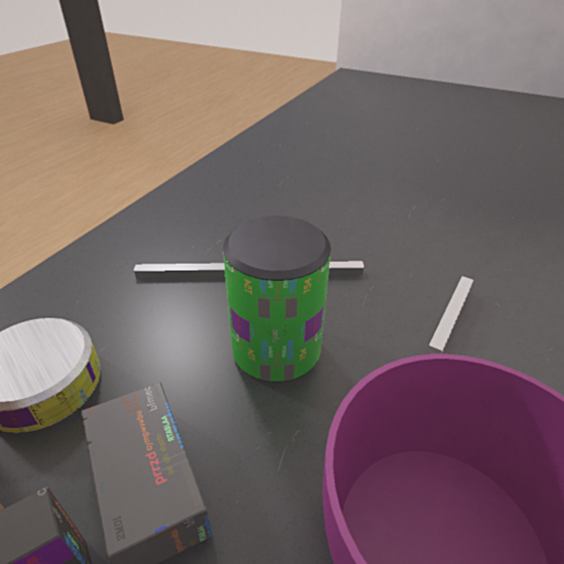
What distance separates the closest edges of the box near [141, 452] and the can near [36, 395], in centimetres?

~2.8 cm

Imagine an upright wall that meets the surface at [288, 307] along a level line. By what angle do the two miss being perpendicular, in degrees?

~90°

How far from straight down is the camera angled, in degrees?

~50°

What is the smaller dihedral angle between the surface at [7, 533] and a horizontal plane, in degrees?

~0°

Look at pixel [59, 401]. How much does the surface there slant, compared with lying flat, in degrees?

~90°

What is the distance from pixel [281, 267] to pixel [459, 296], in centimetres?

~20.6 cm

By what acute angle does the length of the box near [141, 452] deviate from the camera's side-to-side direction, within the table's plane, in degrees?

~63°

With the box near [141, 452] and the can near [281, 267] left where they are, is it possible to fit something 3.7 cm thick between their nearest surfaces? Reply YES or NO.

YES

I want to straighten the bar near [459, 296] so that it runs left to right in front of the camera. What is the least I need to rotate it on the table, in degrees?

~58°

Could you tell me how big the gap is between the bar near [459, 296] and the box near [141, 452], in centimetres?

~20.4 cm

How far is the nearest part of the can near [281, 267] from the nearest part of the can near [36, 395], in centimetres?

~10.3 cm

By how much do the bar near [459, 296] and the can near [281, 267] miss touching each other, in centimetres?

~8.7 cm

